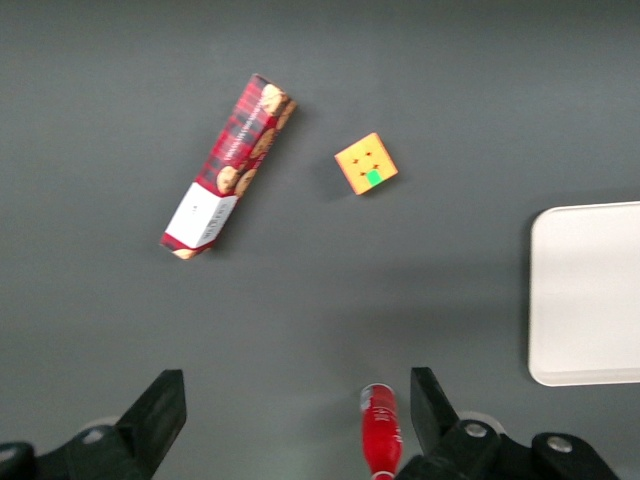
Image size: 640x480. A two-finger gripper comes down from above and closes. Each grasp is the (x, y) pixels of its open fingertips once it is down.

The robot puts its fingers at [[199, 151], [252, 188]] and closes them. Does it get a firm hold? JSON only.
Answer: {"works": true}

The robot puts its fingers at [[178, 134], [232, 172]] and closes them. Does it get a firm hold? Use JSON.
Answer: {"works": false, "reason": "finger_hits_object"}

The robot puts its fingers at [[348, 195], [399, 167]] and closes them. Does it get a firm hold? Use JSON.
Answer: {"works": true}

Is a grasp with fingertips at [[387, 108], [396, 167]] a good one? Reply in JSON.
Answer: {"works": false, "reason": "finger_hits_object"}

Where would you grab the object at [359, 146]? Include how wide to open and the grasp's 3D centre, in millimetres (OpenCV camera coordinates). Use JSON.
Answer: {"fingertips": [[339, 179], [390, 149]], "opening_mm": 76, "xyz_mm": [54, -105, 503]}

